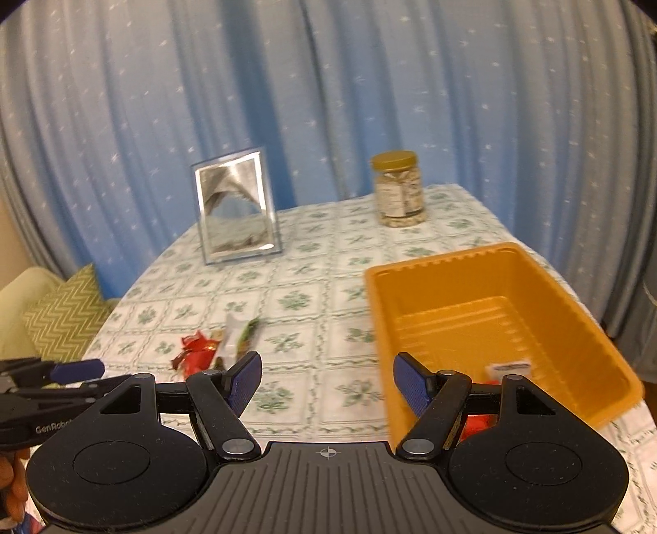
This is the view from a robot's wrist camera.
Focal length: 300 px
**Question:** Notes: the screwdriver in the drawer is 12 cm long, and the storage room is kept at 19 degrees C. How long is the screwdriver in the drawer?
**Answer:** The screwdriver is 12 cm long.

**Question:** what depth is the orange tray @ [411, 279] at
Answer in cm. Round it.
**Answer:** roughly 37 centimeters

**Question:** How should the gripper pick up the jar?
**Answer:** Grip it gently around the middle of its body and keep it level while lifting.

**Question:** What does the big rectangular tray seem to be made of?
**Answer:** It seems to be made of plastic.

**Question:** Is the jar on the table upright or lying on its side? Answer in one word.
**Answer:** Upright

